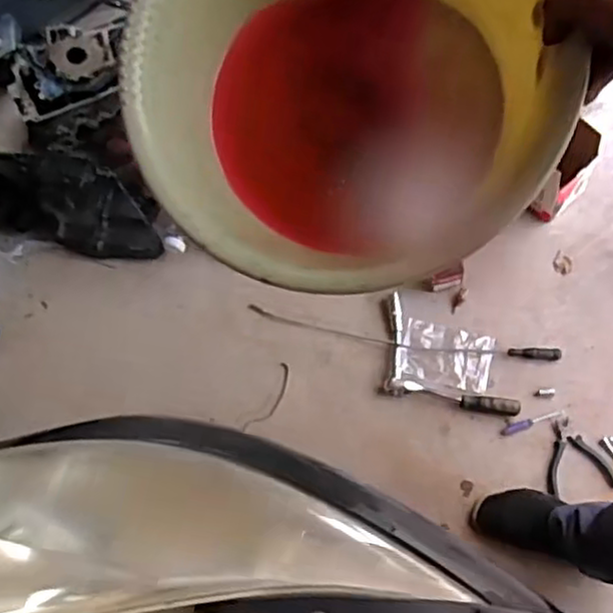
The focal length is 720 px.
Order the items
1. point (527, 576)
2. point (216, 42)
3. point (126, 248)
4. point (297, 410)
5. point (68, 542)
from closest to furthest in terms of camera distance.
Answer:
point (68, 542) < point (216, 42) < point (527, 576) < point (297, 410) < point (126, 248)

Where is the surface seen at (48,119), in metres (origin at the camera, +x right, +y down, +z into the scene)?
(-0.485, -0.354, 1.457)

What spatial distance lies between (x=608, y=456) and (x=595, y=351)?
202mm

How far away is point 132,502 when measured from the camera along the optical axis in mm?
529

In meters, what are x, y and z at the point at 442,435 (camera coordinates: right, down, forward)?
(0.243, 0.230, 1.258)

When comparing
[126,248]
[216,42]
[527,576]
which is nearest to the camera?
[216,42]

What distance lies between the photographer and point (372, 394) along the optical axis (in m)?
1.303

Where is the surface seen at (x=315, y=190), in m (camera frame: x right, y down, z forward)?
(0.010, -0.107, 0.679)

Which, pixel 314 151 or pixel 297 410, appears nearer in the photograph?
pixel 314 151

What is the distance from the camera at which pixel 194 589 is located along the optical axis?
16.90 inches

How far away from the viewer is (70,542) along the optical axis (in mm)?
490

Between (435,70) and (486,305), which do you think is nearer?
(435,70)

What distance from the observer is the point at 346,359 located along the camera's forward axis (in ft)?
4.401

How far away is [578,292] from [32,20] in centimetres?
127.1

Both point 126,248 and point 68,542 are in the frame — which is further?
point 126,248

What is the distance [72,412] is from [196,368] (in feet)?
0.732

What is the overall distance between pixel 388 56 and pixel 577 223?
867 mm

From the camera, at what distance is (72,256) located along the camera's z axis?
1460 mm

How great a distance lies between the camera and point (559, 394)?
127.7 cm

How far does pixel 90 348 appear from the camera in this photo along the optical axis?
138.2cm

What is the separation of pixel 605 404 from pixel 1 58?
1.380m

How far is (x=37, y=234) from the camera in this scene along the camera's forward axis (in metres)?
1.463

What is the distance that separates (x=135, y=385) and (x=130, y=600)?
94.1 cm
